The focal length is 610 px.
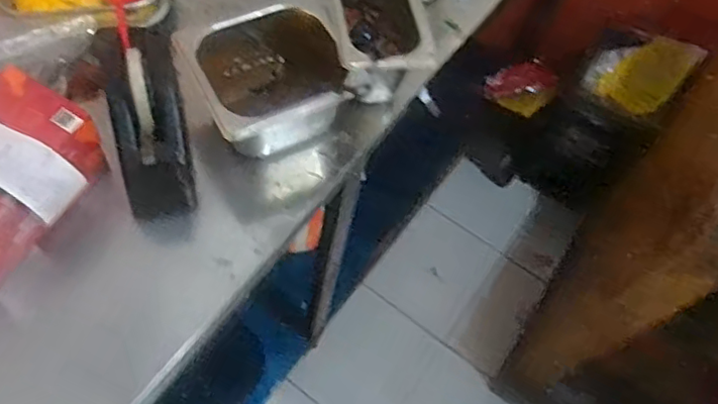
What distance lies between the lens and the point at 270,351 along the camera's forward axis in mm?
1243

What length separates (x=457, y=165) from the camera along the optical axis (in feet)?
5.161

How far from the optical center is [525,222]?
1.624 m

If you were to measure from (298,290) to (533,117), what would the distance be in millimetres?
817

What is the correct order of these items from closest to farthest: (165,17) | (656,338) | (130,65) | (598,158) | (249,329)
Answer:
(130,65)
(165,17)
(249,329)
(656,338)
(598,158)

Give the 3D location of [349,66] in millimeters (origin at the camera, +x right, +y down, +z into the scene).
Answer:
(-11, -149, 661)

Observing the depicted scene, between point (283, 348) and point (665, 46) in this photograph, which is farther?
point (665, 46)

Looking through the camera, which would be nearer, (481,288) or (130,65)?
(130,65)

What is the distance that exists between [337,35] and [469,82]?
3.582ft

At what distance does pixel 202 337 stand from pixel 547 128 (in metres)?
1.270

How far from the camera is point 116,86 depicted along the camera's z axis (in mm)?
630

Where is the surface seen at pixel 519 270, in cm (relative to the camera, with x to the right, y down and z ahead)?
(40.3, 17.1, 160.8)

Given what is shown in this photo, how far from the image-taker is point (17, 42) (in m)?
0.620

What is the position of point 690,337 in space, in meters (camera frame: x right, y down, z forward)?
(0.652, 0.267, 1.299)

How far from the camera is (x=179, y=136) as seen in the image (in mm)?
625

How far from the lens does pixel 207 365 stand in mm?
1142

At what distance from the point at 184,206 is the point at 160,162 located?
87mm

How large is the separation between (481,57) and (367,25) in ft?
3.177

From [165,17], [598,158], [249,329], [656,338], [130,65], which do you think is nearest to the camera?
[130,65]

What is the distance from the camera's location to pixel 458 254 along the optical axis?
1.587 m

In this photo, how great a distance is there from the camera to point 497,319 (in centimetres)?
159.6

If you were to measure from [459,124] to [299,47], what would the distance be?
1094 mm

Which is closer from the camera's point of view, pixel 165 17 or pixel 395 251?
pixel 165 17
